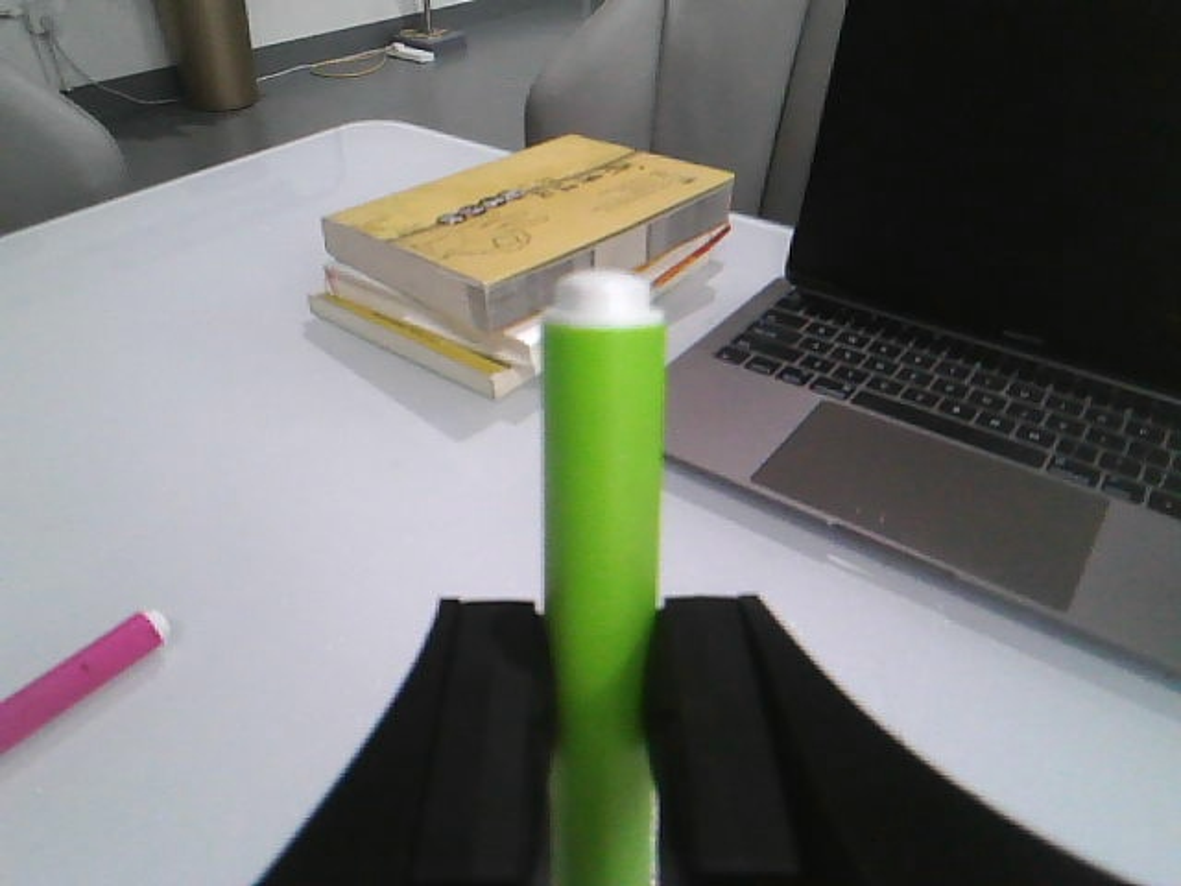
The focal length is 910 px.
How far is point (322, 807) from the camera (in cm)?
7.6
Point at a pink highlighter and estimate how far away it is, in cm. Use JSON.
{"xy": [130, 641], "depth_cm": 33.0}
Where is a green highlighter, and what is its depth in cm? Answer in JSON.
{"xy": [604, 327], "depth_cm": 9.4}
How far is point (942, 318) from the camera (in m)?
0.542
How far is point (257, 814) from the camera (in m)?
0.293
